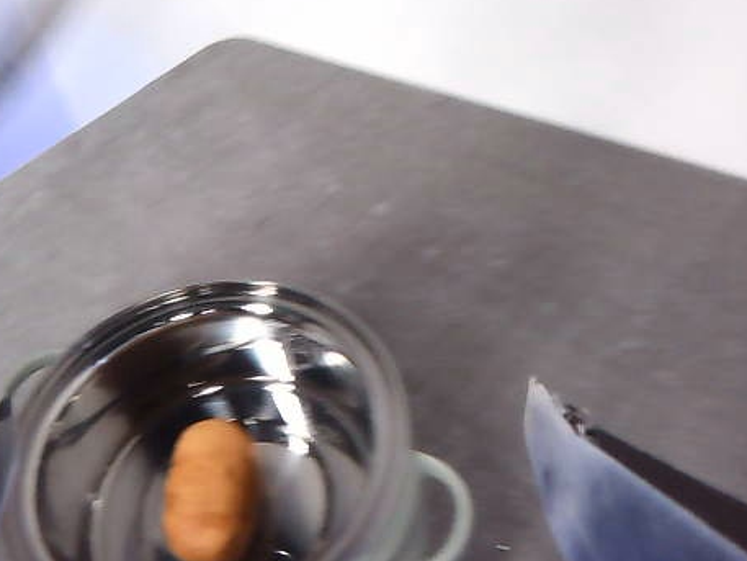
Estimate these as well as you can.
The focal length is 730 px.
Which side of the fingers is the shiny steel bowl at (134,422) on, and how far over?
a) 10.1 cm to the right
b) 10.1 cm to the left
b) 10.1 cm to the left
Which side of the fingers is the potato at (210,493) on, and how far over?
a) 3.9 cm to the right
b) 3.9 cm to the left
b) 3.9 cm to the left
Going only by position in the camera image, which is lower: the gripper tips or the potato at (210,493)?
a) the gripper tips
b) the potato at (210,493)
b) the potato at (210,493)
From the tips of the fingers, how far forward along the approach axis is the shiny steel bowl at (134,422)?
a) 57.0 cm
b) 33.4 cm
b) 33.4 cm
